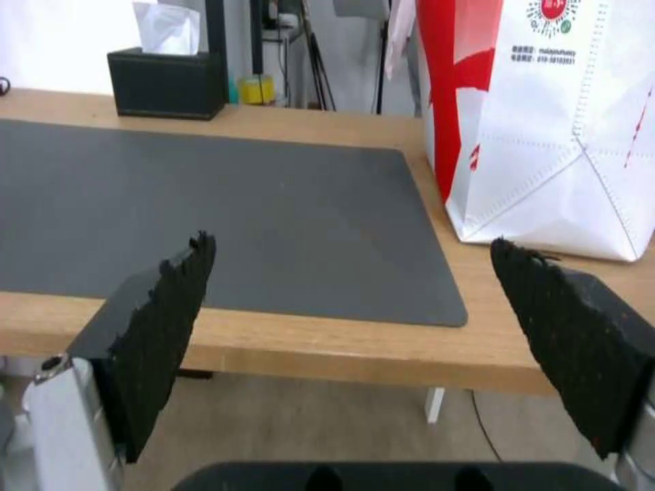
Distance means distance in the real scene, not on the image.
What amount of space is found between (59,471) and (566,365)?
11.8 cm

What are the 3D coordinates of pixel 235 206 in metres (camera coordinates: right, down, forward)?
(-0.120, -0.038, 0.428)

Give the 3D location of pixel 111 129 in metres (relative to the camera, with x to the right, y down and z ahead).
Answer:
(-0.416, -0.168, 0.626)

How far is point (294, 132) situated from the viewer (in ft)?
2.168

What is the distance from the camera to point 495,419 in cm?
121.6

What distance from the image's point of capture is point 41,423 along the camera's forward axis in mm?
60

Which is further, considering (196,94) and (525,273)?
(196,94)

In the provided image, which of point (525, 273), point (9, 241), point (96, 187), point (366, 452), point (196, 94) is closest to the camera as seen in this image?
point (525, 273)

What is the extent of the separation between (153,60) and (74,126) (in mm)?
178

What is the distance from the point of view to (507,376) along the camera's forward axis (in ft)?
0.848

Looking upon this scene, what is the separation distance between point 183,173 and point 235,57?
0.803 metres

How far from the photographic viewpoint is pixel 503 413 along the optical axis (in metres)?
1.237

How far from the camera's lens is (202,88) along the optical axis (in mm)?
683

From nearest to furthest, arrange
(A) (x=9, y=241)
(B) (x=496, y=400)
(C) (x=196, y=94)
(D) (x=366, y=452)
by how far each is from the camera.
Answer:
(A) (x=9, y=241)
(C) (x=196, y=94)
(D) (x=366, y=452)
(B) (x=496, y=400)

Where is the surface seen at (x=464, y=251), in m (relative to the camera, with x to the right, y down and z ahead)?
(0.153, 0.005, 0.368)

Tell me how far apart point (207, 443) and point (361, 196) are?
957 millimetres

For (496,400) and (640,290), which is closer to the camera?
(640,290)

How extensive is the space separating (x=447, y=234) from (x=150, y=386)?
365 millimetres

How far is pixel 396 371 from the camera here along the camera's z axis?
0.264 metres

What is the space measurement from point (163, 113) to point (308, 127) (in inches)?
12.26

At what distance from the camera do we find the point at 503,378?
25.8cm

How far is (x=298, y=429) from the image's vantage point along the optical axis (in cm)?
115.5

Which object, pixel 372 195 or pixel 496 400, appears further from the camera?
pixel 496 400
